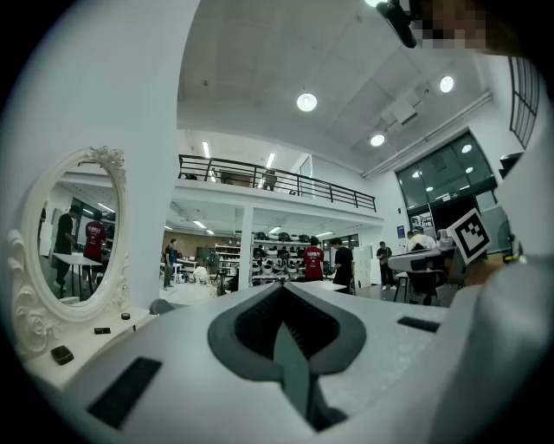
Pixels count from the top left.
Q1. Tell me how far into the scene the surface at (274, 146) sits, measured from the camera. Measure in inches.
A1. 178.0in

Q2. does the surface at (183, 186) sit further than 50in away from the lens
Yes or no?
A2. yes

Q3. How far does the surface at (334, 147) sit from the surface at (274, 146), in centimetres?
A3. 231.0cm

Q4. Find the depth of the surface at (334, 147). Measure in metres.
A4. 4.483m

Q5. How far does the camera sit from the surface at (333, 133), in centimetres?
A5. 394.0cm

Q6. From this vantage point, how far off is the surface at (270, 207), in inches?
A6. 128.6in

